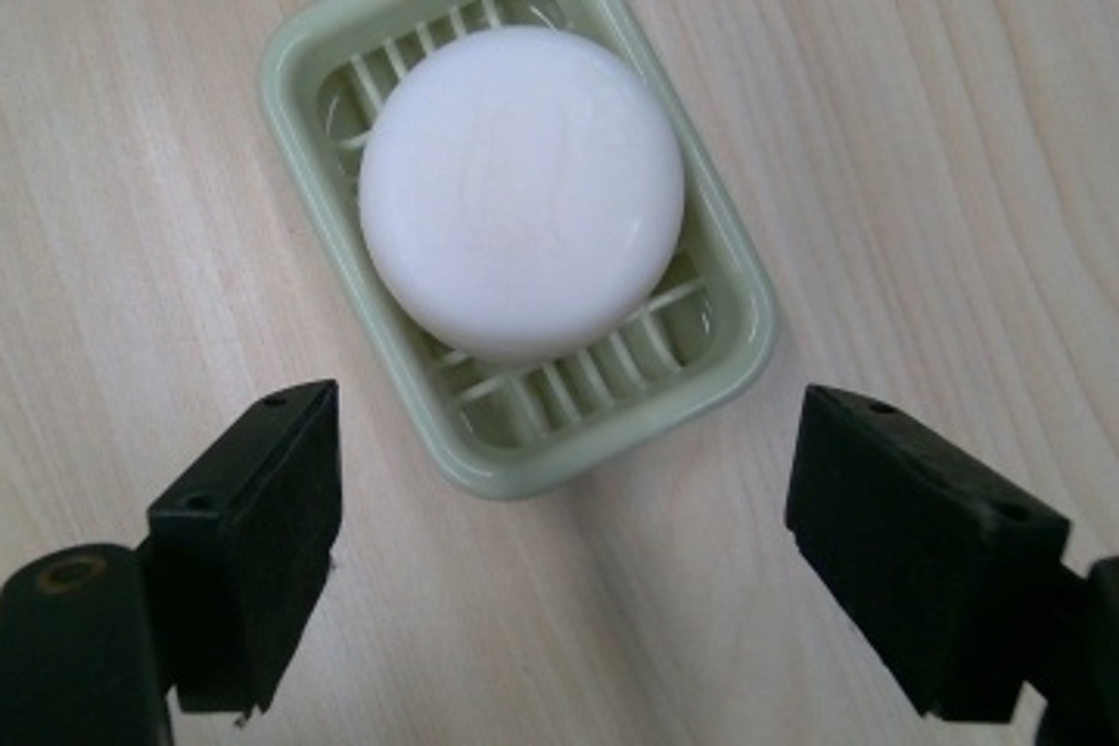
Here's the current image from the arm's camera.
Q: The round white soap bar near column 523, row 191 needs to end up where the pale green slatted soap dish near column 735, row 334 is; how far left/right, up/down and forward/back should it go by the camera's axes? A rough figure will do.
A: 2 in right; 1 in down; 1 in forward
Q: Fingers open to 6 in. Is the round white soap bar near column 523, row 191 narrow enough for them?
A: yep
